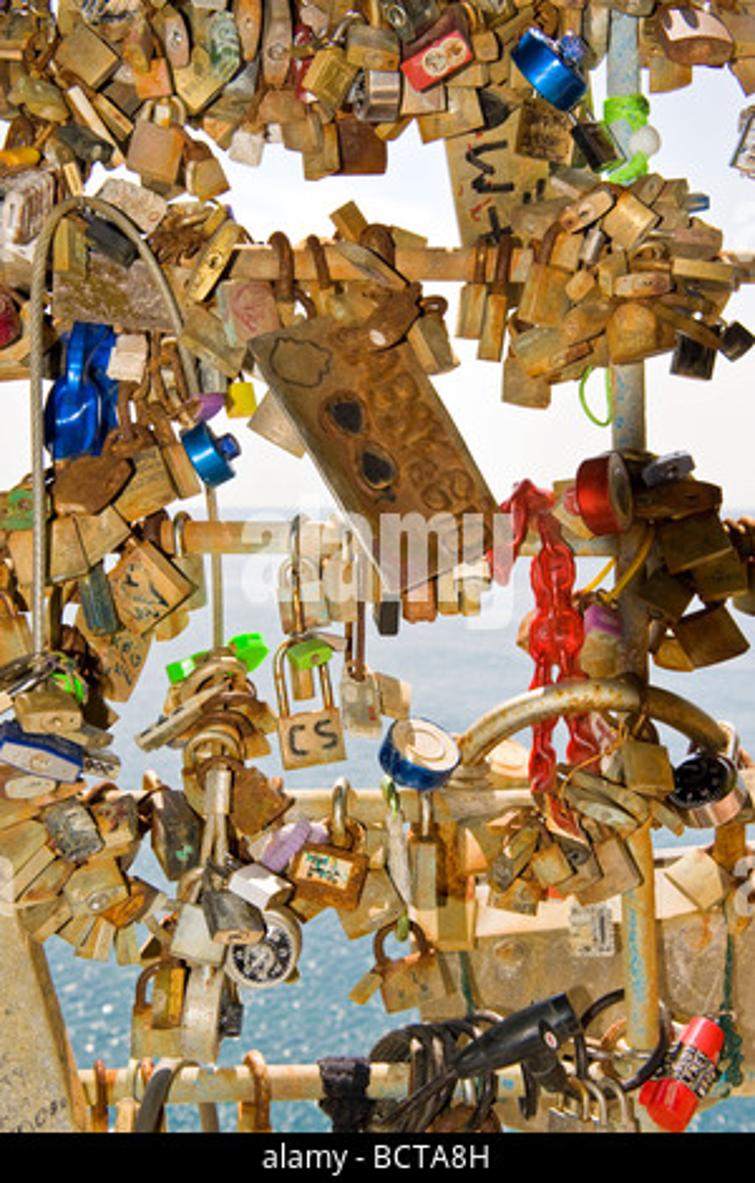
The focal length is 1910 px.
1. What width must the gripper clear to close on the brass padlock at (333, 862)?
41 mm.
2. Give your best guess for how wide the blue padlock at (81, 396) is.
35 mm.
3. Edge to edge, how wide is the engraved padlock at (308, 726)?
34 mm.
4. Width of the round lock at (419, 753) please.
41 mm.
5. Which would measure longer end to end, the padlock at (358, 685) or the red padlock at (685, 1076)?
The padlock.
